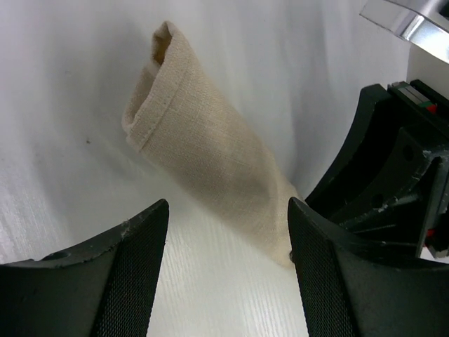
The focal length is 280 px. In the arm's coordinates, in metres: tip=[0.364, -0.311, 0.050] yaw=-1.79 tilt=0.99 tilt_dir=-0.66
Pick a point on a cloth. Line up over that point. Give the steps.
Cloth: at (178, 122)
Spot straight below the gripper: (202, 199)
Offset right in the image ≈ -0.020 m
Offset up in the image ≈ 0.045 m
Image right, in the arm's axes = (cos(yaw), sin(yaw)) = (cos(-1.79), sin(-1.79)) = (-0.217, -0.976)
Image up, in the arm's axes = (-sin(yaw), cos(yaw)) = (0.976, -0.217)
Move = offset right · image right + offset up · image up = -0.020 · (-0.217, -0.976) + 0.045 · (0.976, -0.217) = (0.048, 0.010) m
New position = tip + move = (0.364, -0.311) + (0.048, 0.010) = (0.412, -0.301) m
Distance to move = √(0.048² + 0.010²) = 0.049 m
Lined up before moving (within 0.02 m)? 0.049 ≥ 0.02, so no
